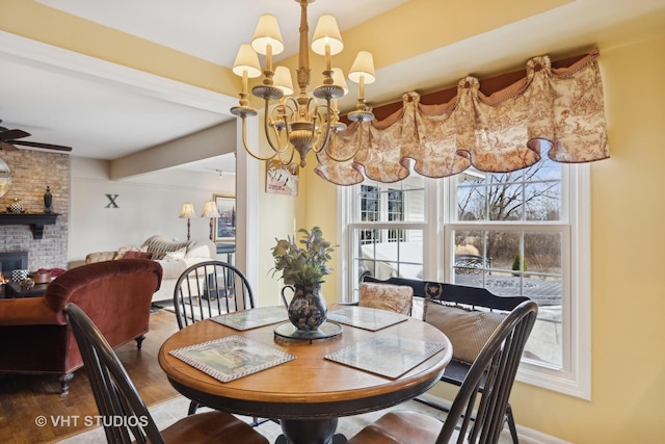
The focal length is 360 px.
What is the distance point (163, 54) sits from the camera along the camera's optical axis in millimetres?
2488

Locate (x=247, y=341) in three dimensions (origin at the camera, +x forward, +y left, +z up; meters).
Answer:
(1.48, 0.35, -0.49)

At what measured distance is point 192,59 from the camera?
2643 mm

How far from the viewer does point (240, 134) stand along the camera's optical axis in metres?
3.04

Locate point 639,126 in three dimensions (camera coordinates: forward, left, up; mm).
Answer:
(1824, -1548, 482)

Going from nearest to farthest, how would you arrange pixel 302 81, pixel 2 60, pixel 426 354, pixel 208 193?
pixel 426 354
pixel 302 81
pixel 2 60
pixel 208 193

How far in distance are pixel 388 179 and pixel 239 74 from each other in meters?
1.35

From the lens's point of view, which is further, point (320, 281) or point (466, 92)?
point (466, 92)

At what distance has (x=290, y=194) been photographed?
3.27m

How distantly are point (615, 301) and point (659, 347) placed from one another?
0.86 feet

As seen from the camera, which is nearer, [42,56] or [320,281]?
[320,281]

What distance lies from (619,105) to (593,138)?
0.24 metres

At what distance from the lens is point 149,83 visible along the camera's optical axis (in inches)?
94.3

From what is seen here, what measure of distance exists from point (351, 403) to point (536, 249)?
67.0 inches

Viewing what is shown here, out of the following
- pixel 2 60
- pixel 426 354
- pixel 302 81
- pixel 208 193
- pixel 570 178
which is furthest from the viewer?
pixel 208 193

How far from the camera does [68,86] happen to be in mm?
3307

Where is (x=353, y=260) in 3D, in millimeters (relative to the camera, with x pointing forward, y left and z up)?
(3188, -188, -339)

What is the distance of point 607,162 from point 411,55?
1192 mm

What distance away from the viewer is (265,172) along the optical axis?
308cm

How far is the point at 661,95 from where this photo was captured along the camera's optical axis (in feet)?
5.81

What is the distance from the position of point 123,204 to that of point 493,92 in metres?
7.22

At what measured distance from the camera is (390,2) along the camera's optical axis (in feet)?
6.74

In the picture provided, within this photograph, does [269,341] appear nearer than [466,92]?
Yes
